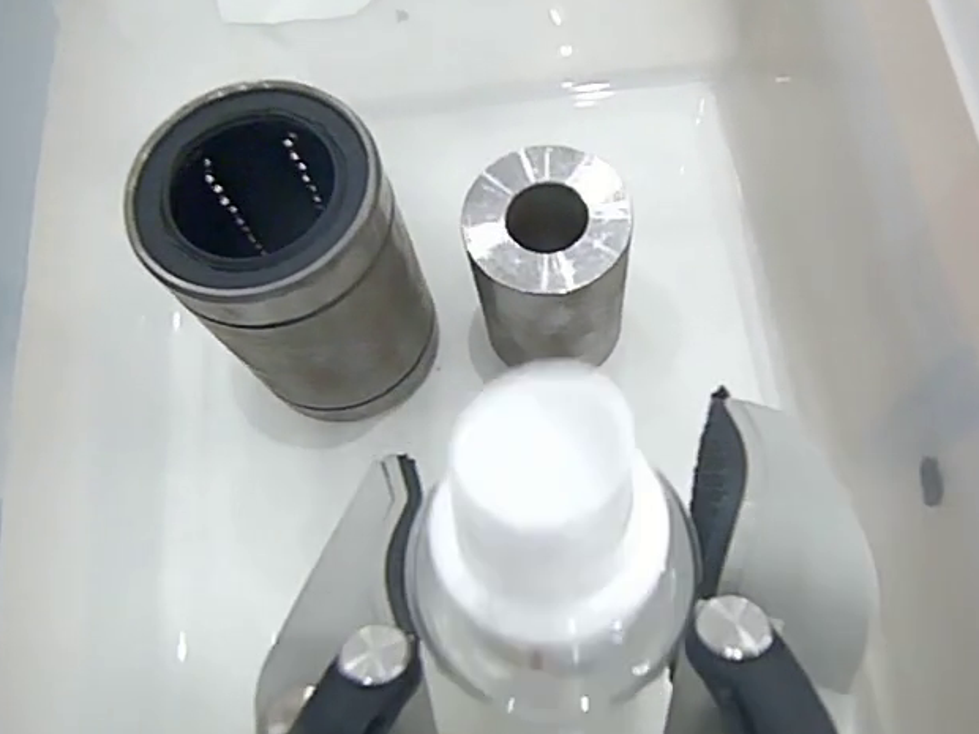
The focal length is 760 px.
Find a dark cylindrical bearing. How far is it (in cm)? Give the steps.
Location: (262, 205)
Edge pixels: (175, 115), (428, 369)
Size in the image = sqrt((428 - 175)^2 + (369 - 115)^2) = 359 px
Real size: about 7.8 cm
Depth = focal length * real size / size in the image = 760 * 7.8 / 359 = 16.5 cm
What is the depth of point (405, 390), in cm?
20.2
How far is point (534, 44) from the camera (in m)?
0.216
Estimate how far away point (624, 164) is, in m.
0.226
